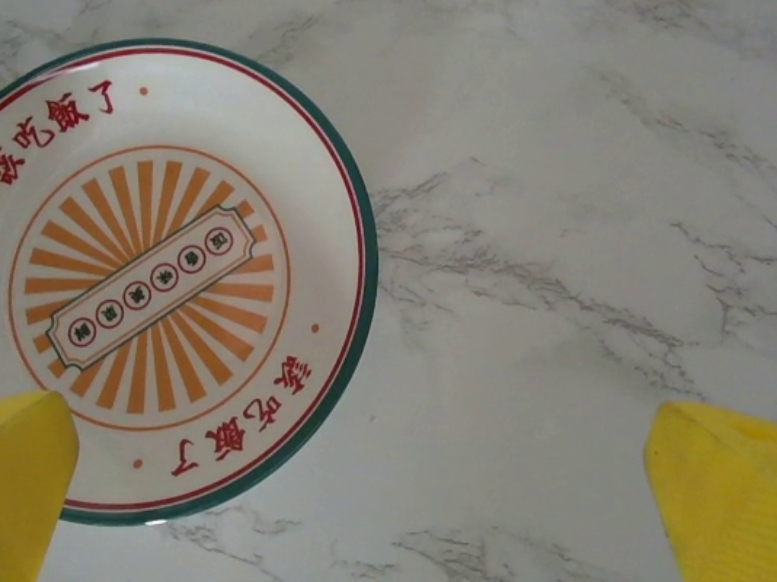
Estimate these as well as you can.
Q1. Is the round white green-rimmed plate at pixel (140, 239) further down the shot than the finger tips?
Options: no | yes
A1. no

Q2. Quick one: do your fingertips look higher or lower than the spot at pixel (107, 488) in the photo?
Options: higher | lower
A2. higher

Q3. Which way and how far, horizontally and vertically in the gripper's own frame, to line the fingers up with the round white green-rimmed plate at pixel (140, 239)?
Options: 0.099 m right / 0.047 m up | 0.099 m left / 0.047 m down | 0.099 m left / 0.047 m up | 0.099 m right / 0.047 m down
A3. 0.099 m left / 0.047 m down

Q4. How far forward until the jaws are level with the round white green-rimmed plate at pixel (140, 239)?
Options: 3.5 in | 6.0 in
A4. 6.0 in

